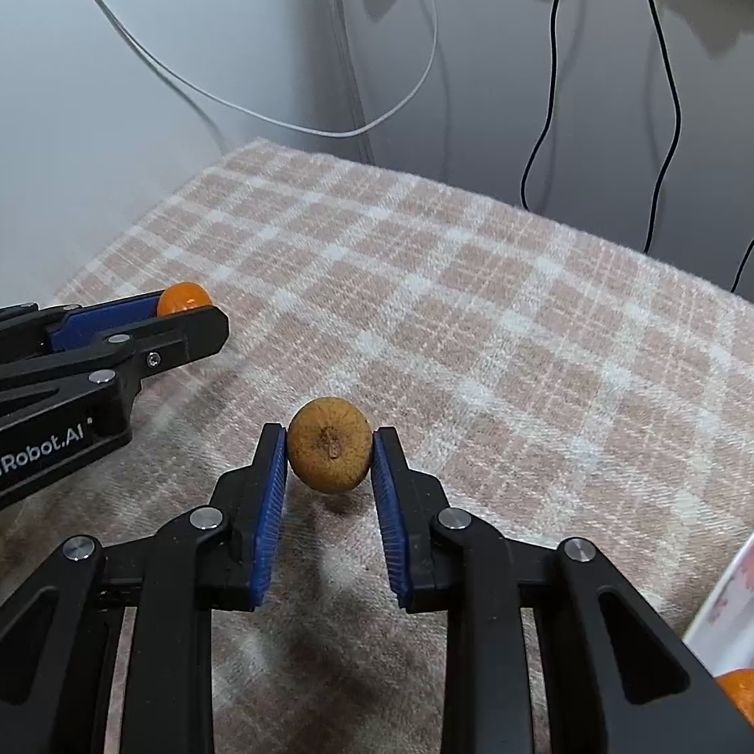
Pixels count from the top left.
Given the orange fruit at pixel (184, 299) and the round brown fruit at pixel (328, 452), the farther one from the lens is the orange fruit.
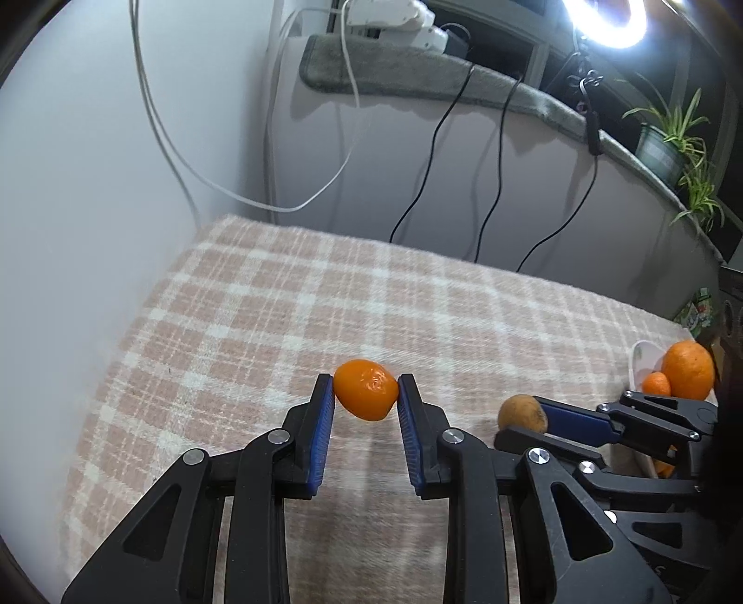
Given the brown fruit at pixel (522, 413) and the checked cloth at pixel (288, 325), the farther one from the lens is the checked cloth.
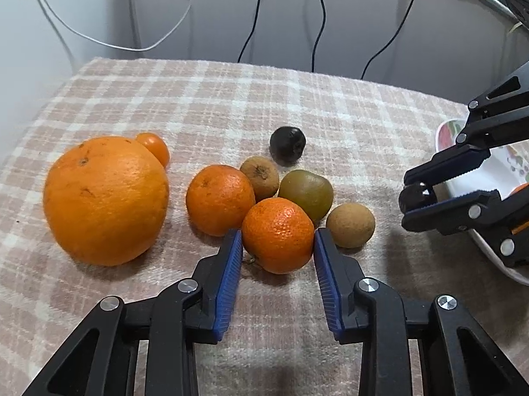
Given the big orange at pixel (104, 199) and the green-brown kiwi at pixel (305, 193), the farther one from the lens is the green-brown kiwi.
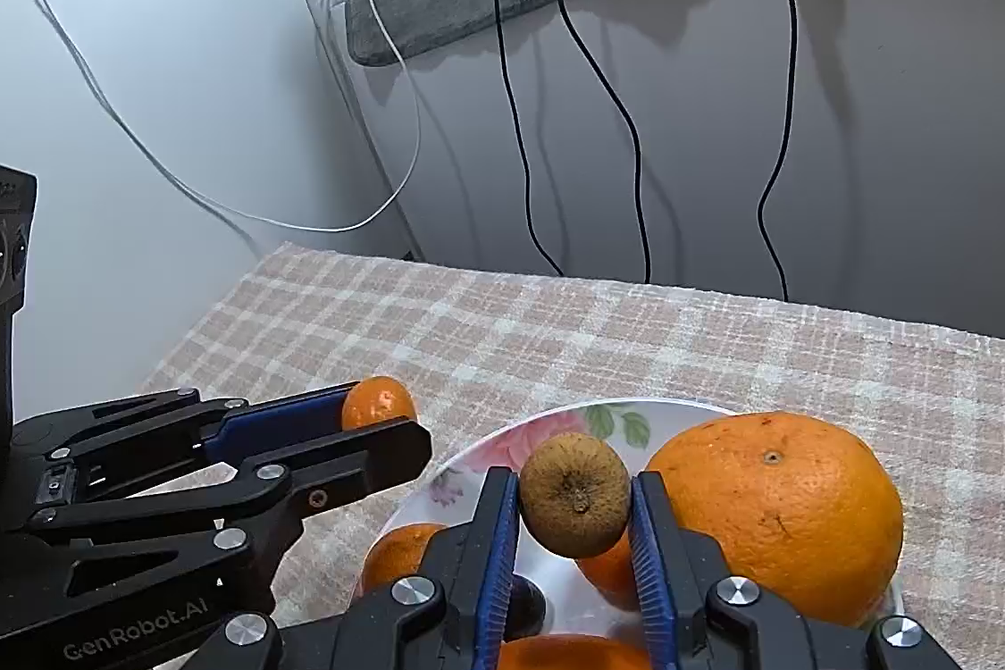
Given the brown kiwi at pixel (575, 507) and the dark fruit at pixel (524, 606), the farther one from the lens is the dark fruit.
